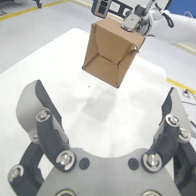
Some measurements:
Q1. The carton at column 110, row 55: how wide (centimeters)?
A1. The physical width of the carton at column 110, row 55 comes out to 7.5 centimeters.

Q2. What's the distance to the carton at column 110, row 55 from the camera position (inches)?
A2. Seen from the camera, the carton at column 110, row 55 lies at a depth of 7.3 inches.

